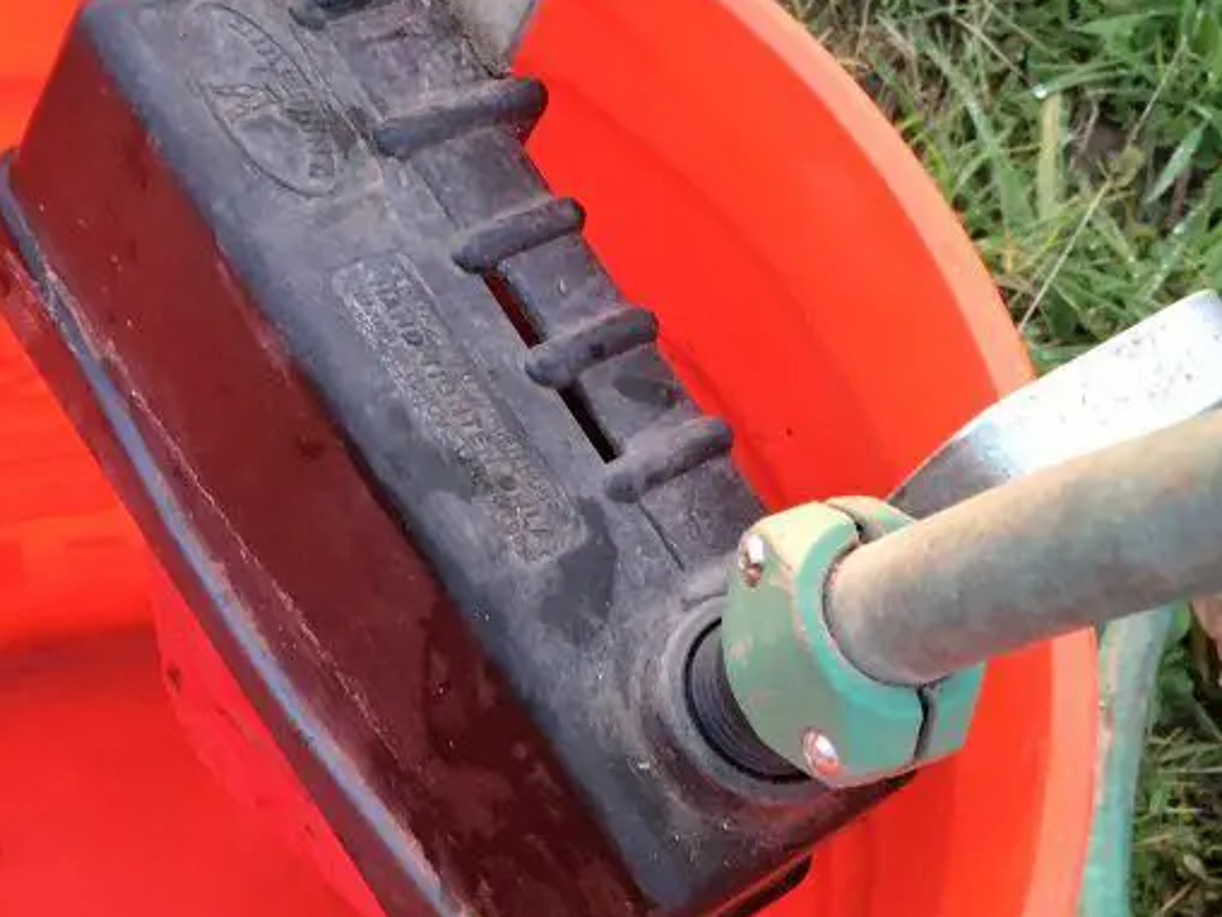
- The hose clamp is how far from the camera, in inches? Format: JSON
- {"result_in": 21.6}
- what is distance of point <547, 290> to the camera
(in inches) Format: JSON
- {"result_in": 26.1}
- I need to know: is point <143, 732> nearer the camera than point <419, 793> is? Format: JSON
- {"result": false}
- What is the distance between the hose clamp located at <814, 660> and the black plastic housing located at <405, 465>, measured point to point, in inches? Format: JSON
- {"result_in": 5.0}
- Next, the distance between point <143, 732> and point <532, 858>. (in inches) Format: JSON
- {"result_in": 12.2}
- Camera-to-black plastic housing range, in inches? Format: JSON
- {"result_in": 25.4}
